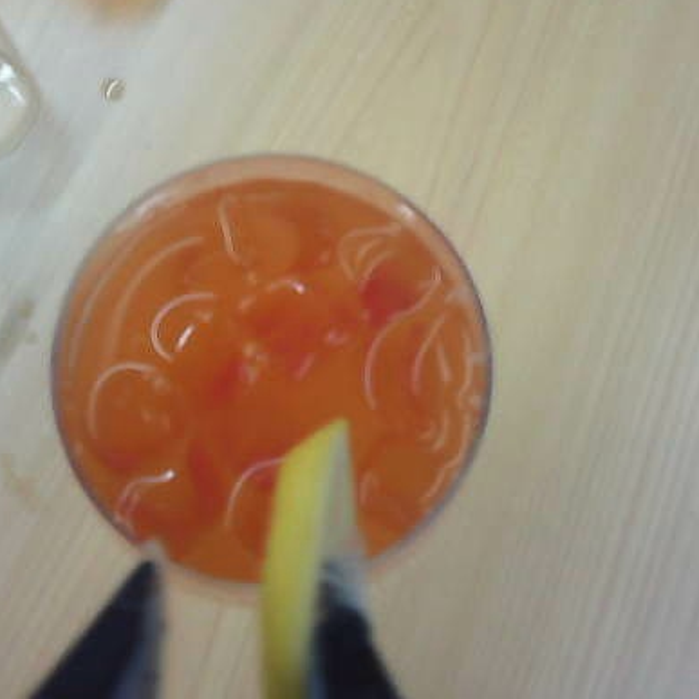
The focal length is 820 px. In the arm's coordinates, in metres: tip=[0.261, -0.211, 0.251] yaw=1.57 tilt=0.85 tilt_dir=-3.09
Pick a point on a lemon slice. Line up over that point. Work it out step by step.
Lemon slice: pixel (293, 577)
Spot straight below the gripper: (266, 587)
Gap right in the image ≈ 0.007 m
Gap up in the image ≈ 0.002 m
Image right, in the arm's axes = (cos(yaw), sin(yaw)) = (cos(1.57), sin(1.57)) = (0.001, 1.000)
Image up, in the arm's axes = (-sin(yaw), cos(yaw)) = (-1.000, 0.001)
Move = gap right · image right + gap up · image up = 0.007 · (0.001, 1.000) + 0.002 · (-1.000, 0.001) = (-0.002, 0.007) m
Target = tip + move = (0.261, -0.211) + (-0.002, 0.007) = (0.259, -0.204) m
Length of the move = √((-0.002)² + 0.007²) = 0.007 m
Lined up to begin with (within 0.02 m)? 0.007 < 0.02, so yes
